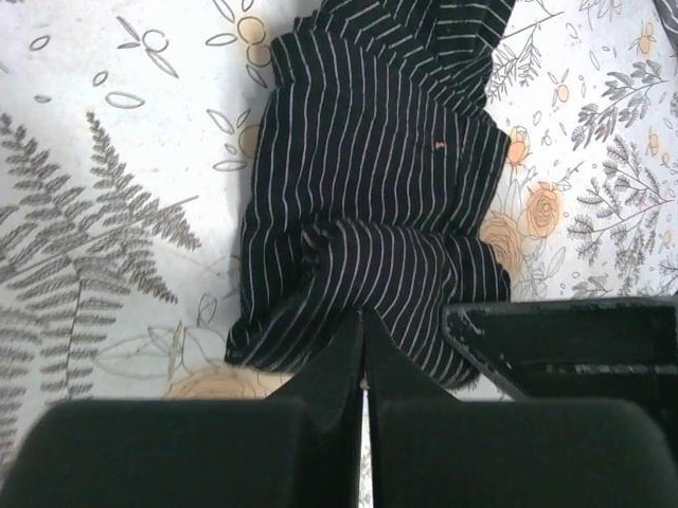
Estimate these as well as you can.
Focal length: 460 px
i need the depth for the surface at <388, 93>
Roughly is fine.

around 17 cm

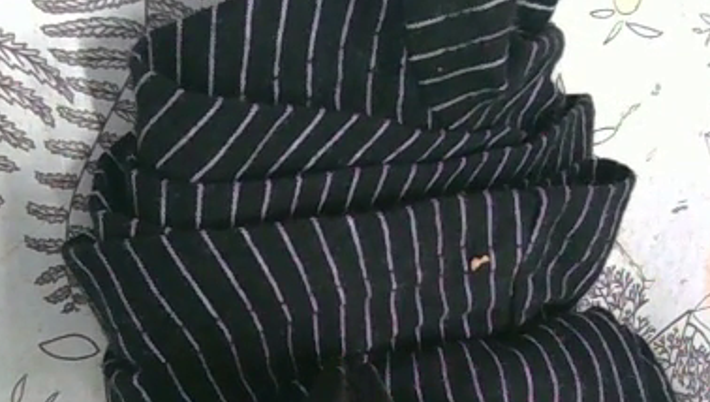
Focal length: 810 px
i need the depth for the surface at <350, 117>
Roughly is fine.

around 13 cm

